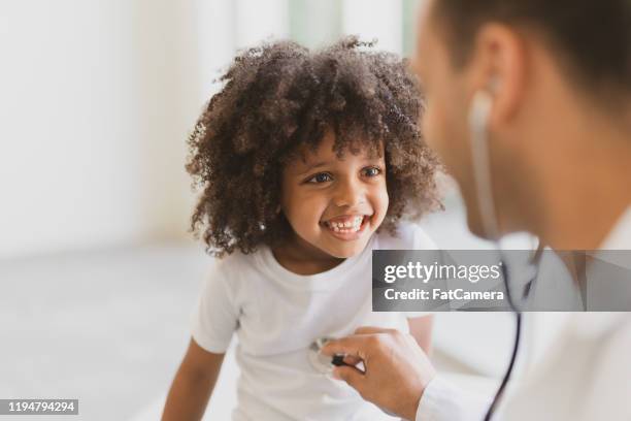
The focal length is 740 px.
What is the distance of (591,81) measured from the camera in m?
0.56

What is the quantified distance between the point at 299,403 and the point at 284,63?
0.48 meters

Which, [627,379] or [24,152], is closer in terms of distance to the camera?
[627,379]

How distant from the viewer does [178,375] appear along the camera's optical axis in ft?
3.73

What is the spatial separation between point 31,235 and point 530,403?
2905 mm

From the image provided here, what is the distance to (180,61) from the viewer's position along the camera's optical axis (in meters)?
3.21

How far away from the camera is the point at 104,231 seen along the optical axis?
3.32m

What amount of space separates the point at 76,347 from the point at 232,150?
1.43 meters

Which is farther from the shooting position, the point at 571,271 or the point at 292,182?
the point at 292,182

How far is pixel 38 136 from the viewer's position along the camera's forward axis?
123 inches

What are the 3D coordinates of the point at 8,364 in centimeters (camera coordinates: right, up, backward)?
(-88, -44, -213)

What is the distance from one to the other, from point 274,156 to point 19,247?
2.49 metres

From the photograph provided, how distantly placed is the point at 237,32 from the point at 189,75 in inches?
16.7

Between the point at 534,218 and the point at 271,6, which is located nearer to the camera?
the point at 534,218

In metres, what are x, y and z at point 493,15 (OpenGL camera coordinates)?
(0.14, 0.15, -0.58)

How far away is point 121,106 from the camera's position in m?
3.21

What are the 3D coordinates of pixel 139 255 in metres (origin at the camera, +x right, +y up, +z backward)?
(-0.75, -0.19, -3.18)

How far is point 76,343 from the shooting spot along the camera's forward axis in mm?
2283

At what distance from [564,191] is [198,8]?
107 inches

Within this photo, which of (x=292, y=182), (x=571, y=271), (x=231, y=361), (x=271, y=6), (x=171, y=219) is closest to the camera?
(x=571, y=271)

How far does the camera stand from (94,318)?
2457 mm

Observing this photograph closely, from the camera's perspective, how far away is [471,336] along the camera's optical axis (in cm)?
207

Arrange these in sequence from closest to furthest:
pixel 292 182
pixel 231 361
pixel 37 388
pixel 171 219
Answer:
pixel 292 182 → pixel 231 361 → pixel 37 388 → pixel 171 219
